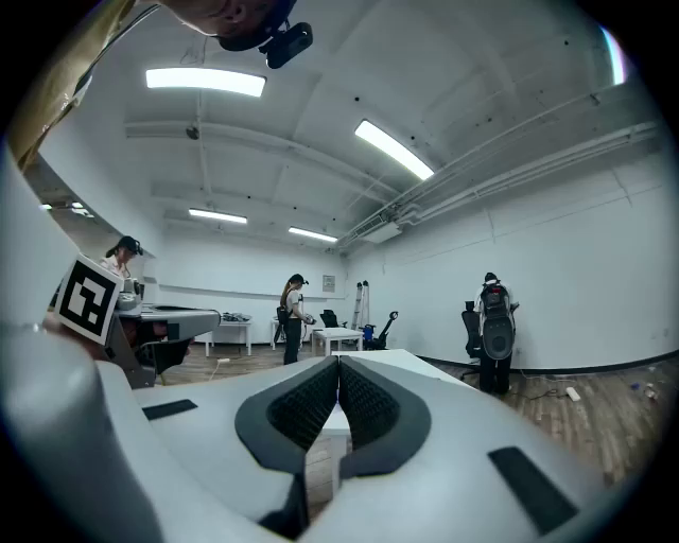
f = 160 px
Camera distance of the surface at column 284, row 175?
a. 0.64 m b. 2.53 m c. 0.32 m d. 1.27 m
b

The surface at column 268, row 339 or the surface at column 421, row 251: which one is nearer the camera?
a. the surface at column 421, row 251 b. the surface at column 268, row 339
a

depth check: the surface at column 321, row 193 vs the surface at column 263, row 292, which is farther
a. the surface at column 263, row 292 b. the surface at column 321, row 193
a

